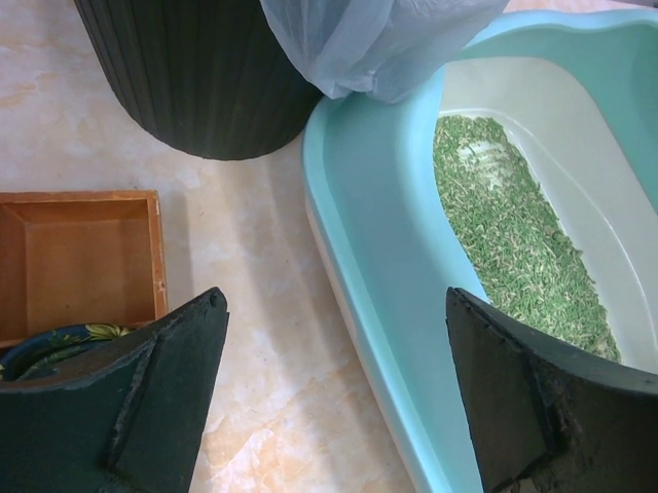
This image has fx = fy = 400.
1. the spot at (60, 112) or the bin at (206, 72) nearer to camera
It's the bin at (206, 72).
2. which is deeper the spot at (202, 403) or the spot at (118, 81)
Looks like the spot at (118, 81).
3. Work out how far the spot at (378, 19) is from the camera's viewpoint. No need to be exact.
It's roughly 5 inches from the lens.
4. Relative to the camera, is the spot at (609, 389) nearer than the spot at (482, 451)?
Yes.
